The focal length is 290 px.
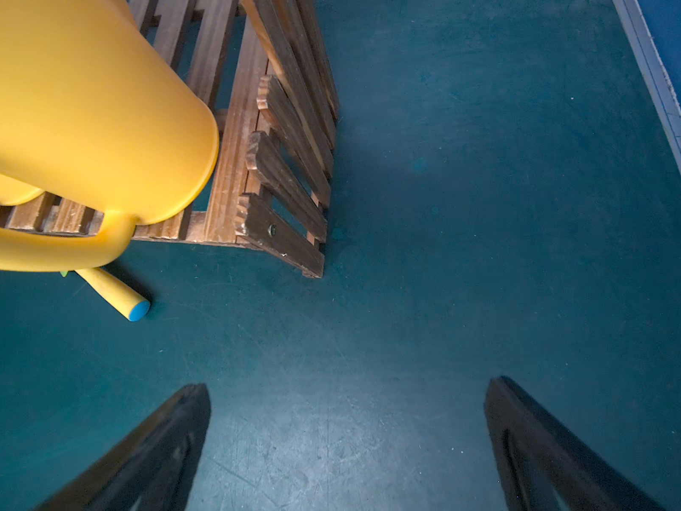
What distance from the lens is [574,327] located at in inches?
10.52

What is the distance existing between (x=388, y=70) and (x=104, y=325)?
461 mm

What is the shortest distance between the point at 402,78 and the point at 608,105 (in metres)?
0.219

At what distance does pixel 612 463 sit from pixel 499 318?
4.99 inches

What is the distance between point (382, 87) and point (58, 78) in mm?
329

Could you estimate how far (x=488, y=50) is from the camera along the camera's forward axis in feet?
1.125

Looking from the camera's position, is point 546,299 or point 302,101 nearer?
point 302,101

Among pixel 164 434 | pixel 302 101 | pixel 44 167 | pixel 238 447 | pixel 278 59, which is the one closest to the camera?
pixel 164 434

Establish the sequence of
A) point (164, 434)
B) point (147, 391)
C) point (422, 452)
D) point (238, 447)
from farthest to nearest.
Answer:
point (147, 391)
point (238, 447)
point (422, 452)
point (164, 434)

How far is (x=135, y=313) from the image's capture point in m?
0.325

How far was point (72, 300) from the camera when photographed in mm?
359

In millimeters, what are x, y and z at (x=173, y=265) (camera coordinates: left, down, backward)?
(207, 11, -347)

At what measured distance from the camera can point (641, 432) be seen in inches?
9.62

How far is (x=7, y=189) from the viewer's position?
195 millimetres

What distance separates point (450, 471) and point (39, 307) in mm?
513

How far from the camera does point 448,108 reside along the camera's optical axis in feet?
1.098

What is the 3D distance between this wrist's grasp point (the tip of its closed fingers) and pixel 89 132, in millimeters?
149

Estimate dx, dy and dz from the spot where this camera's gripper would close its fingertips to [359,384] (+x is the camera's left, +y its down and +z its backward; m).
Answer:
(-0.016, 0.069, -0.189)

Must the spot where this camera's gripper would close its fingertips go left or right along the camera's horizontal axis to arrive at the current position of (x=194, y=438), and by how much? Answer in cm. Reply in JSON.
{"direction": "left", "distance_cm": 4.9}

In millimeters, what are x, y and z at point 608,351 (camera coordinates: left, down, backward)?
(-233, 77, -259)

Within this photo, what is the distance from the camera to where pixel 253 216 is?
16.1cm

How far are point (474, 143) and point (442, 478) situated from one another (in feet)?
1.015

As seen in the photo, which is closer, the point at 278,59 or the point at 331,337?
the point at 278,59

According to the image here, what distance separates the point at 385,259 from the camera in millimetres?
308

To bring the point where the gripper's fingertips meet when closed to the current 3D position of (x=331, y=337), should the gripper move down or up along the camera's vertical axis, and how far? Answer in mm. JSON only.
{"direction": "down", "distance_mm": 30}

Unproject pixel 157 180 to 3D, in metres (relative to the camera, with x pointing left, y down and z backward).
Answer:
(0.103, -0.040, -0.156)

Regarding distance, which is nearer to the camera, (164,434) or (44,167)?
(164,434)
